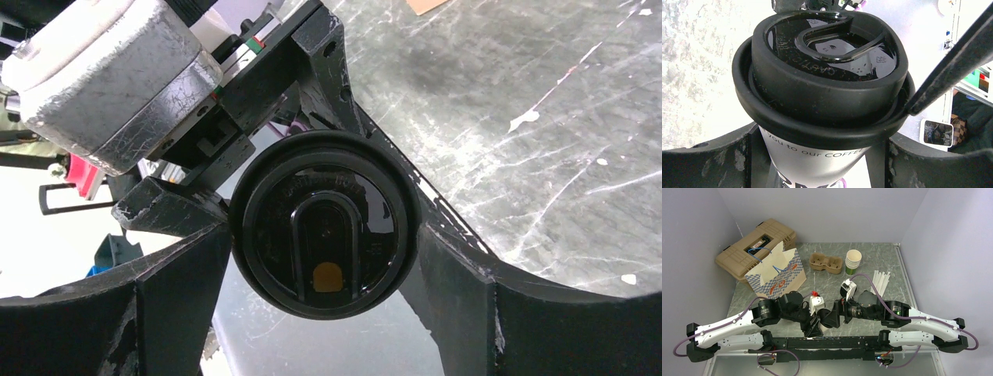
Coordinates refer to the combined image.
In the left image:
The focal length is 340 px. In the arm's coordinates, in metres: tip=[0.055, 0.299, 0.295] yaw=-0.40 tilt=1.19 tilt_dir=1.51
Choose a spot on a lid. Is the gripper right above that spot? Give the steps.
Lid: pixel (323, 235)
Going straight down, the gripper lands at: (323, 228)
Gap right in the image ~ 0.000 m
Gap up in the image ~ -0.002 m
Image right, in the arm's axes = (cos(yaw), sin(yaw)) = (cos(-0.40), sin(-0.40)) = (0.921, -0.389)
Image up, in the arm's axes = (-sin(yaw), cos(yaw)) = (0.389, 0.921)
Move = gap right * image right + gap up * image up = 0.000 * (0.921, -0.389) + (-0.002) * (0.389, 0.921) = (-0.001, -0.002) m
New position = tip + move = (0.055, 0.299) + (-0.001, -0.002) = (0.054, 0.297) m
Distance to move = sqrt((-0.001)**2 + (-0.002)**2) = 0.002 m
Lined up (within 0.02 m)? 0.002 < 0.02, so yes
